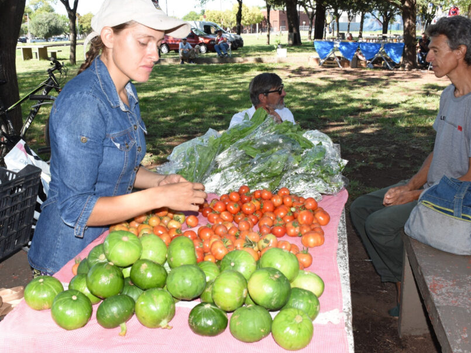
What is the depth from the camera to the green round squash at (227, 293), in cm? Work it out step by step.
Edge pixels: (229, 269), (229, 312)
Physical size across the line of sight ≈ 16.1 cm
Apparent size = 312 − 269 = 43 px
Focal length ≈ 440 px
Depth = focal length × physical size ÷ apparent size = 440 × 16.1 ÷ 43 = 164.7 cm
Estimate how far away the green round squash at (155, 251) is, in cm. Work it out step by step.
Edge pixels: (153, 233), (153, 261)
Physical size across the line of sight ≈ 12.3 cm
Apparent size = 261 − 233 = 28 px
Depth = focal length × physical size ÷ apparent size = 440 × 12.3 ÷ 28 = 193.3 cm
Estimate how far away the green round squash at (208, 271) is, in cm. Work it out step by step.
Edge pixels: (202, 261), (213, 281)
Physical size across the line of sight ≈ 9.8 cm
Apparent size = √((213 − 202)² + (281 − 261)²) = 23 px
Depth = focal length × physical size ÷ apparent size = 440 × 9.8 ÷ 23 = 187.5 cm
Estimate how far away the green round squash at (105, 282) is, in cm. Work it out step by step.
Edge pixels: (86, 280), (124, 280)
Physical size across the line of sight ≈ 14.8 cm
Apparent size = 124 − 86 = 38 px
Depth = focal length × physical size ÷ apparent size = 440 × 14.8 ÷ 38 = 171.4 cm
